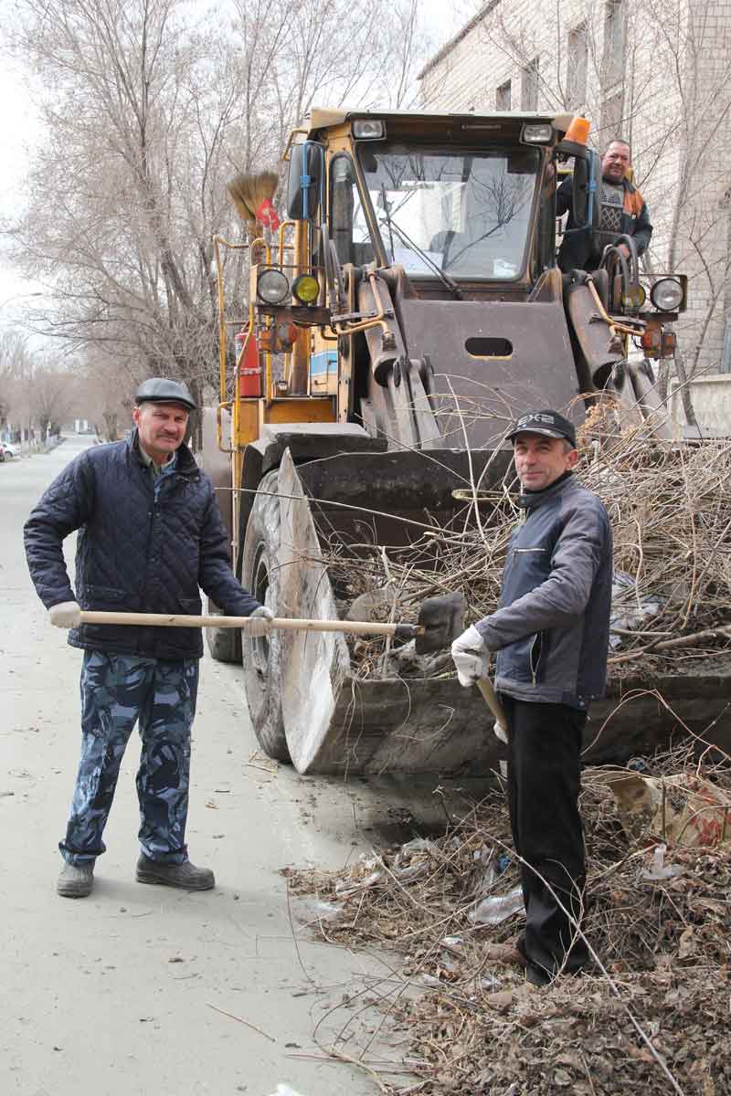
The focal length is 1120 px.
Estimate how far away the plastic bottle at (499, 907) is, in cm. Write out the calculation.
Endpoints: (467, 918), (523, 901)
Physical size ≈ 19.6 cm
Size in the image = √((523 - 467)² + (918 - 901)²) = 59 px
Distance = focal length × physical size / size in the image = 1120 × 19.6 / 59 = 372.1 cm
